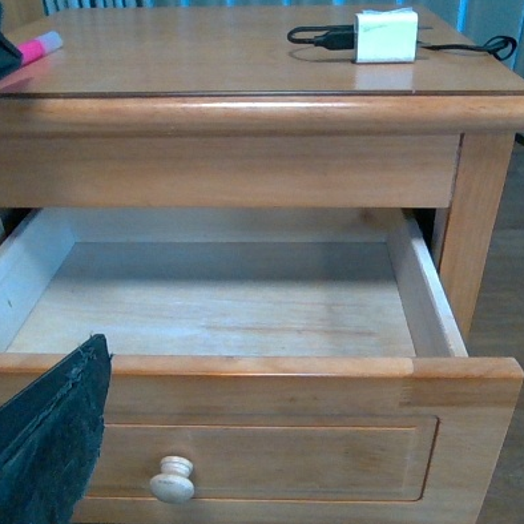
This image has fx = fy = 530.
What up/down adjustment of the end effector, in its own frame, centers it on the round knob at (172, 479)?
0.191 m down
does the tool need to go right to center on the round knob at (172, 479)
no
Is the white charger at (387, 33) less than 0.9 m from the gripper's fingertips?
yes
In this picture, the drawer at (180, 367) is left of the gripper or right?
left
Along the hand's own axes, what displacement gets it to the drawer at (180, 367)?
0.057 m left, then 0.126 m down, then 0.122 m forward
